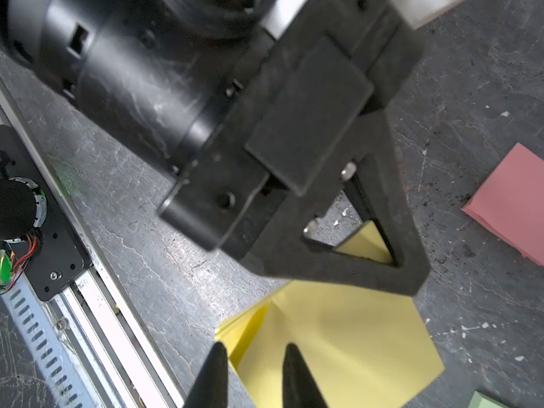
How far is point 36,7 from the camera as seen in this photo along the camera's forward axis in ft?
0.209

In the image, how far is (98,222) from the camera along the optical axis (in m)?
0.319

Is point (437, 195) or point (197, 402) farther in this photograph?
point (437, 195)

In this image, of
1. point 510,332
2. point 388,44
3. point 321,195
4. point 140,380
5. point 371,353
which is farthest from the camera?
point 140,380

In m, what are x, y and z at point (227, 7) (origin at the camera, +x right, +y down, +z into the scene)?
(-0.011, -0.047, 0.070)

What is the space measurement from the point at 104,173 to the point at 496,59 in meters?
0.421

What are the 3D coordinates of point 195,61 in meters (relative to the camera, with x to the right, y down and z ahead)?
(-0.020, -0.034, 0.071)

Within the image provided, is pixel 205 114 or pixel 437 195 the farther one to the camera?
pixel 437 195

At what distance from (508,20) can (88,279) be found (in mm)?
500

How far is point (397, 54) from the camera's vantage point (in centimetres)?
6.6

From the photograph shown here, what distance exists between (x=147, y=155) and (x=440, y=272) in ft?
0.954

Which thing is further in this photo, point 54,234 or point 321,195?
point 54,234

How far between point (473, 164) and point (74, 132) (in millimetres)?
429

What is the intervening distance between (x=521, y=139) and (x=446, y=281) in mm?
142

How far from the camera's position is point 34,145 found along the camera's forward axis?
32.6cm

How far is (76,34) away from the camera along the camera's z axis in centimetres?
6.7

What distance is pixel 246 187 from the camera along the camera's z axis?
0.186 ft

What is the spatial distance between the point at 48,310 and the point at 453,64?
0.495 meters

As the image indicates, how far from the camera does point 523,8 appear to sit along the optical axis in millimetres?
280

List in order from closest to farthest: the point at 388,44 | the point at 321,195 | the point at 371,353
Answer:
the point at 388,44 < the point at 321,195 < the point at 371,353

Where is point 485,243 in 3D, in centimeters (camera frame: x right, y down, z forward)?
(19.9, 3.4, 28.1)

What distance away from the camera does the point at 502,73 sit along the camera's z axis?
28.1cm

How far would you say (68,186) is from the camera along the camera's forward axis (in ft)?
1.061
